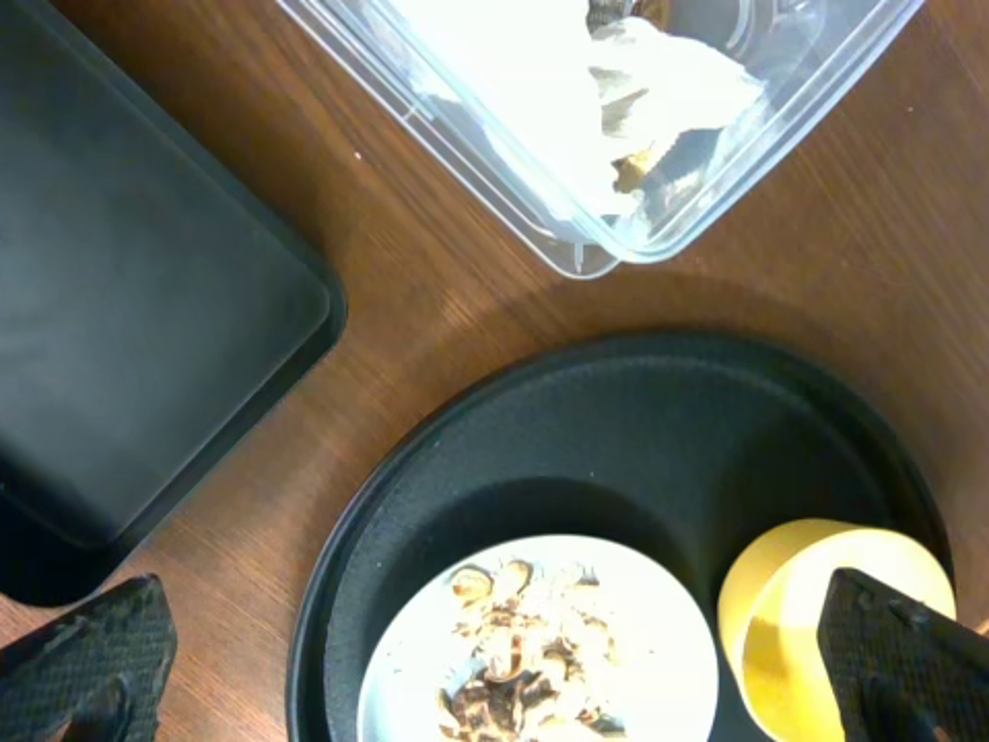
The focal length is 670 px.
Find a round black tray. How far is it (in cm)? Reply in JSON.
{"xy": [654, 442], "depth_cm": 34.6}
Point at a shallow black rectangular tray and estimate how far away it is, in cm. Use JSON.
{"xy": [95, 310], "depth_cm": 29.2}
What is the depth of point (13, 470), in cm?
29.5
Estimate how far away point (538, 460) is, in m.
0.337
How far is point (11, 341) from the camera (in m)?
0.288
